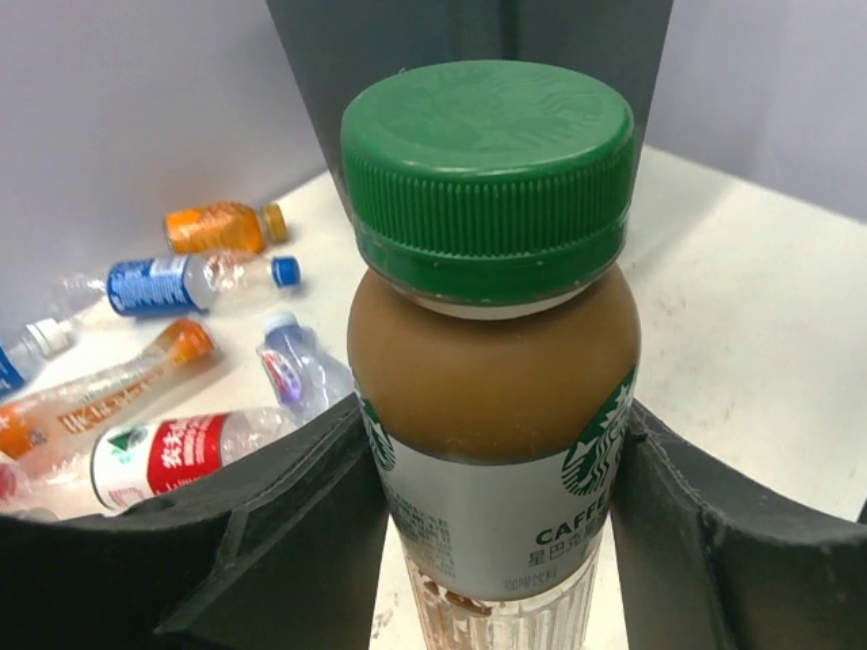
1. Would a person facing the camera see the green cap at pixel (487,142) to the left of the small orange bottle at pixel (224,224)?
Yes.
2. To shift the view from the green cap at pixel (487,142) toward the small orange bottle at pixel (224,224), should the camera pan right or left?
Left.
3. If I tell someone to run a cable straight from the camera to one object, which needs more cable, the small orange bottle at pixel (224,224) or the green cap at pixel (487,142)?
The small orange bottle.
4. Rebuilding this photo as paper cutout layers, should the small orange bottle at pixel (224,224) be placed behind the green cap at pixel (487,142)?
Yes.
